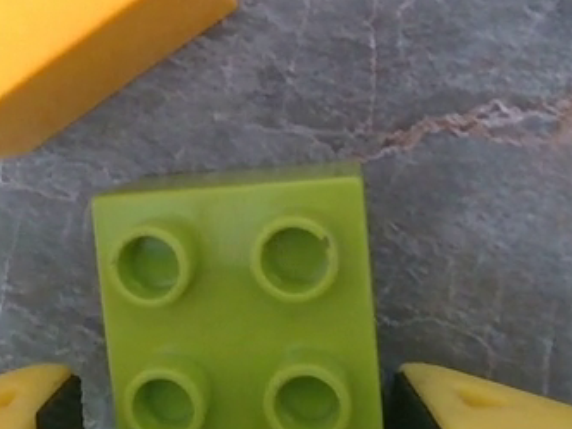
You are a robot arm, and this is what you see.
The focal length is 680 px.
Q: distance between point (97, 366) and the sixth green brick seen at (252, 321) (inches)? 1.4 in
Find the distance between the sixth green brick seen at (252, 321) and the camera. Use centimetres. 7.7 cm
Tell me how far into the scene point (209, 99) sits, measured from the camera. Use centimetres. 9.3 cm
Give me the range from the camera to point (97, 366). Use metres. 0.102 m
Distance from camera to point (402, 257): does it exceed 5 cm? Yes
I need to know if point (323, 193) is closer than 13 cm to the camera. Yes
